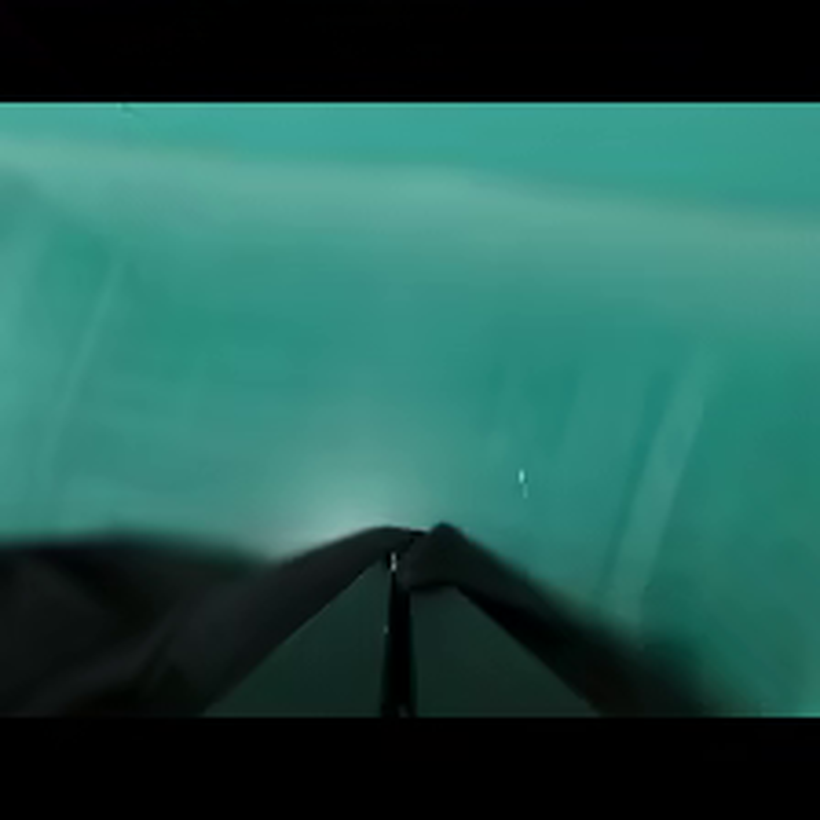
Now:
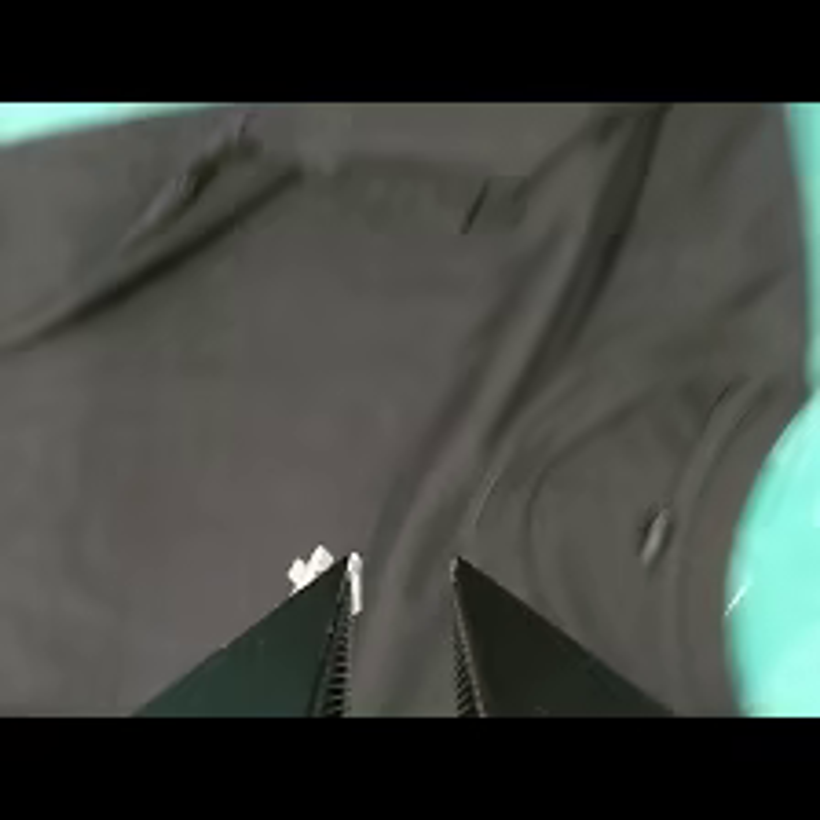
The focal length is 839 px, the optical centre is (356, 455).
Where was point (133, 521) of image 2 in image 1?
out of view
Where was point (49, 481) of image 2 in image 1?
out of view
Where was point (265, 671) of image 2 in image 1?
on the gripper
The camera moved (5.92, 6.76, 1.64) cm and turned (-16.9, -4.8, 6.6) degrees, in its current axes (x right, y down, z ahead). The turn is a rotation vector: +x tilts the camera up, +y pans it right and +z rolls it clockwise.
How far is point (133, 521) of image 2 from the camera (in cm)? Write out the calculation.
Match in image 1: out of view, so can't triangulate
Depth by eye ~ 47.6 cm
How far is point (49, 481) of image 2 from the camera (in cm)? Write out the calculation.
Match in image 1: out of view, so can't triangulate
Depth by eye ~ 49.9 cm
